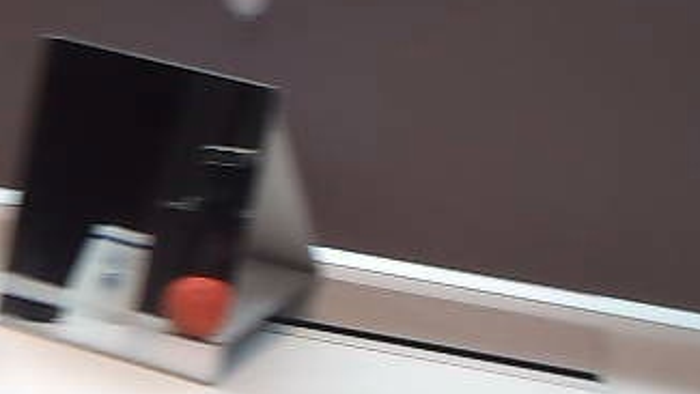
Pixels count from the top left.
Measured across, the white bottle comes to 6.0 cm.
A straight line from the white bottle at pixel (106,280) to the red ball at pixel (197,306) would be 7.8 cm long.
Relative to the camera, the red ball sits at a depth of 75.2 cm.
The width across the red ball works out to 5.4 cm.
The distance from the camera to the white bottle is 76.7 cm.
